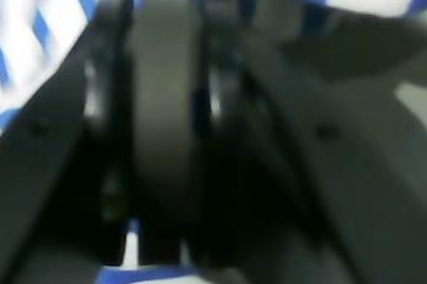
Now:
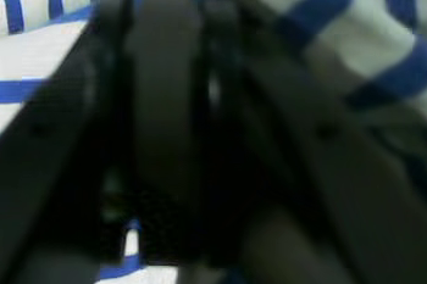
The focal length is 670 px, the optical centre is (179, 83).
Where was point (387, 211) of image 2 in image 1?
on the gripper
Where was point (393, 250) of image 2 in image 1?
on the gripper
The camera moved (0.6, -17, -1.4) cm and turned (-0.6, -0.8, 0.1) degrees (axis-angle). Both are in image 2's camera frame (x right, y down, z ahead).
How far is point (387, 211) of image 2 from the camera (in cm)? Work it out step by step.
Match in image 1: it moves with the camera, so can't triangulate
Depth by eye ≈ 7.1 cm
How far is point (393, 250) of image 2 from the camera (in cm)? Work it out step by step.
Match in image 1: it moves with the camera, so can't triangulate
Depth by eye ≈ 6.6 cm
